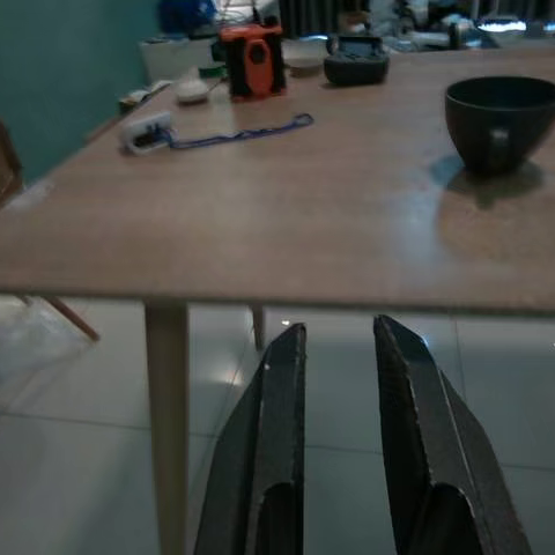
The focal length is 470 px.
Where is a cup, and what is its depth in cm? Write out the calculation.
Pixel: (501, 118)
Opposite edges: (448, 126), (552, 126)
Size in pixels = 552 - 448 = 104 px
True size ≈ 8.3 cm
Distance from the camera = focal length × true size / size in pixels = 470 × 8.3 / 104 = 37.5 cm
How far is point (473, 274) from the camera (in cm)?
30.7
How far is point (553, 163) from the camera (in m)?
0.423
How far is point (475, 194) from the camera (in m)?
0.391
